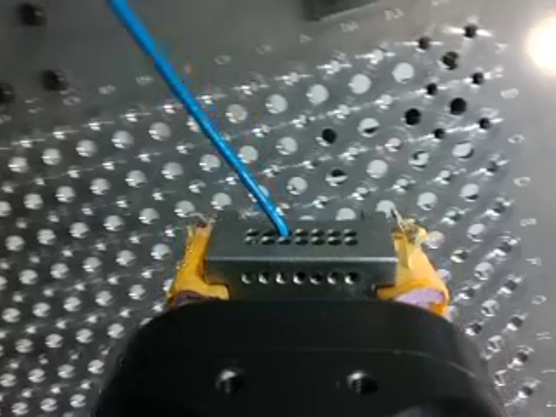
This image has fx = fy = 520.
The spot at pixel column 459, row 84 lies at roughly 0.243 meters from the camera.
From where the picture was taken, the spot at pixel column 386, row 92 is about 0.245 meters away.
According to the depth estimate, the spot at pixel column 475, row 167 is 0.259 meters from the camera.
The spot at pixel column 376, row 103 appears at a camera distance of 0.246 meters.
